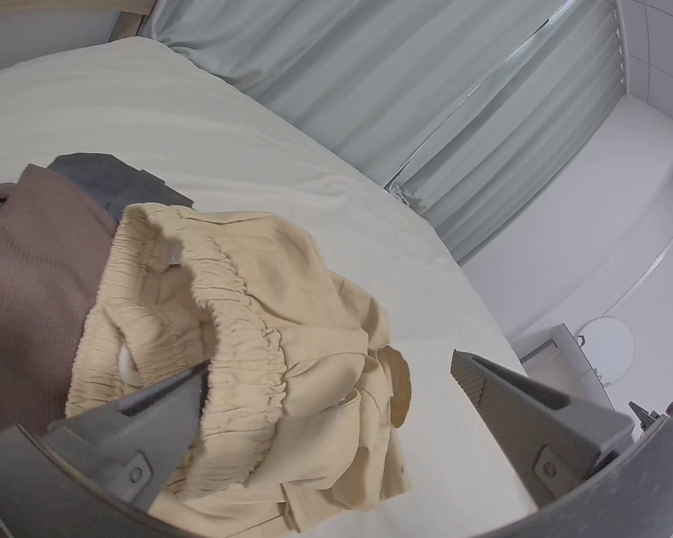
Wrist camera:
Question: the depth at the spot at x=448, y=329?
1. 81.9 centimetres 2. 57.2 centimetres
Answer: 2

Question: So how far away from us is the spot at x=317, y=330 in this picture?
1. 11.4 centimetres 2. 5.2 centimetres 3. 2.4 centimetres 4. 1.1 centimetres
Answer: 1

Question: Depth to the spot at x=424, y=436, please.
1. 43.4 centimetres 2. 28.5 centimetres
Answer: 2

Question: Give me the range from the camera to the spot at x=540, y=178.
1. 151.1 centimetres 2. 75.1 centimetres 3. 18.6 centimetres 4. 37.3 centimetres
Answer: 1

